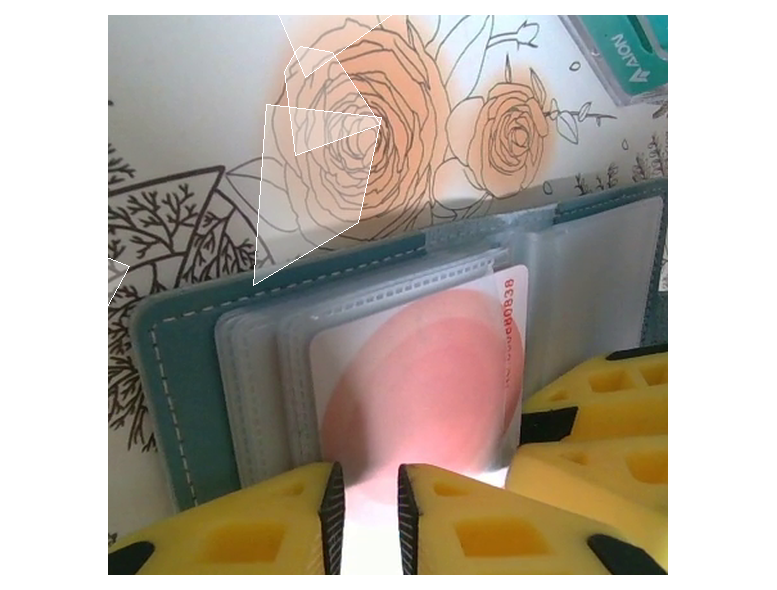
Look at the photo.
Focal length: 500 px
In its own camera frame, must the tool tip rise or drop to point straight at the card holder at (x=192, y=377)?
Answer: As shown by the wrist cam, the gripper reaches the card holder at (x=192, y=377) in aim by moving up.
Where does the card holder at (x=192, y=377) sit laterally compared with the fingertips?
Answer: The side offset from the fingertips to the card holder at (x=192, y=377) works out to 0.028 m left.
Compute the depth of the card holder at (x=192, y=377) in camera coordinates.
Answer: The estimated depth of the card holder at (x=192, y=377) from the camera is 0.078 m.
